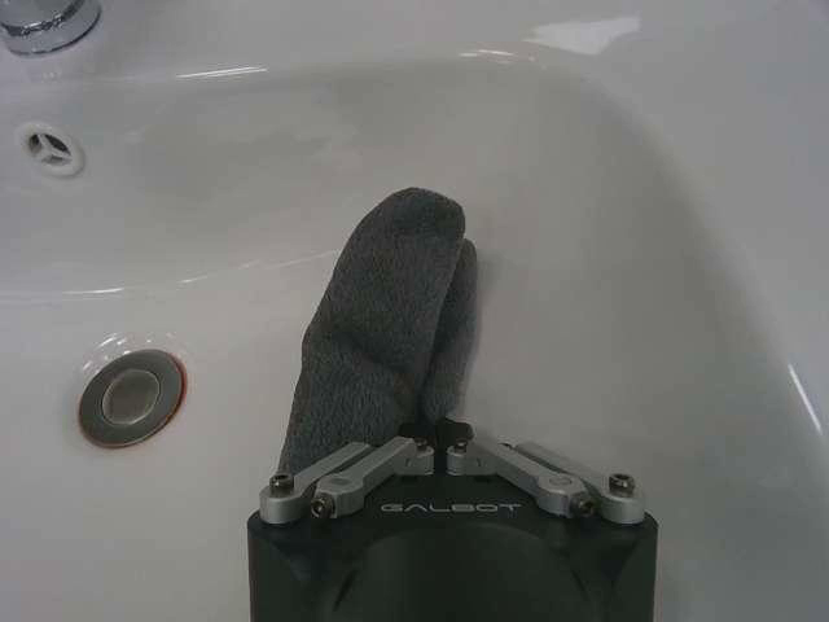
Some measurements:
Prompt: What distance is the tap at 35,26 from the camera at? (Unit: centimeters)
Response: 23.6

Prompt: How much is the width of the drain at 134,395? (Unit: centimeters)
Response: 5.8

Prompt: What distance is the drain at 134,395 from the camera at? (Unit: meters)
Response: 0.274

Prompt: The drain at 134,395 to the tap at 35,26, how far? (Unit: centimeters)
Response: 18.7

